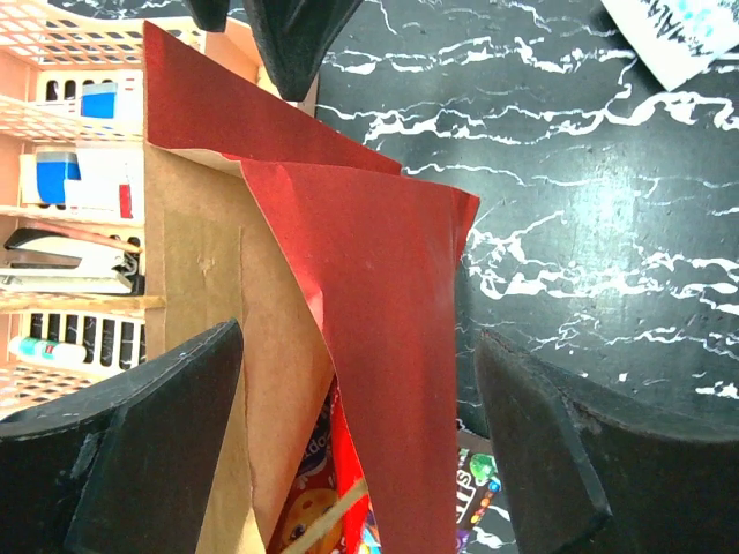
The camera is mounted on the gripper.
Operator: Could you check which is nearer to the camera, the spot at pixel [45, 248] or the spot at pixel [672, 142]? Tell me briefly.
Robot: Going with the spot at pixel [672, 142].
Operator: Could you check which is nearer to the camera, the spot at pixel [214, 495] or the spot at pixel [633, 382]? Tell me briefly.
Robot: Going with the spot at pixel [214, 495].
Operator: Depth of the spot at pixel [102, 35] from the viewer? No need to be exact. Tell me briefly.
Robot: I'd estimate 39 cm.
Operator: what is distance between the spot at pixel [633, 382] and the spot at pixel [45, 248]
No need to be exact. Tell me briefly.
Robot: About 55 cm, straight-line.
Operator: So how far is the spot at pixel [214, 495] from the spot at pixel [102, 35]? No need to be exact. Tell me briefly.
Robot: Best guess: 40 cm.
